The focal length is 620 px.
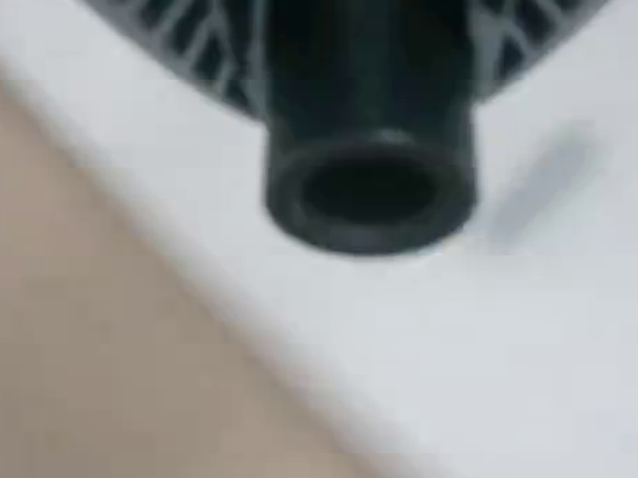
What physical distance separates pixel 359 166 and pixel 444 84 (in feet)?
0.081

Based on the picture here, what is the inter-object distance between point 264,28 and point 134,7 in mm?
31

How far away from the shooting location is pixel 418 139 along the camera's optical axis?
0.101m

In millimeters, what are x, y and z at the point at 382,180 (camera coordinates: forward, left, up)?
(122, -12, 11)

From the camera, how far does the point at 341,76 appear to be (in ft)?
0.341

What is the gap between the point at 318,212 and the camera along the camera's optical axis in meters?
0.120

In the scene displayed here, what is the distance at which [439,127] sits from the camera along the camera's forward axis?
4.07 inches

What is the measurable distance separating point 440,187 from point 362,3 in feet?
0.115

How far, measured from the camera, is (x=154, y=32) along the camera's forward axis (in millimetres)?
96

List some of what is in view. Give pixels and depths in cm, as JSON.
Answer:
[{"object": "black sleeve", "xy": [371, 143], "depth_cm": 10.1}]

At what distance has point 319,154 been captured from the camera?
10.3 centimetres

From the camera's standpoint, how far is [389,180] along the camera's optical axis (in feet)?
0.398

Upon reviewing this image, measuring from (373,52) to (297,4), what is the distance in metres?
0.020

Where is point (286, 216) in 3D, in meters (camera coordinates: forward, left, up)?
(0.119, 0.006, 0.004)

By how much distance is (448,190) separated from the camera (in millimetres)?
111
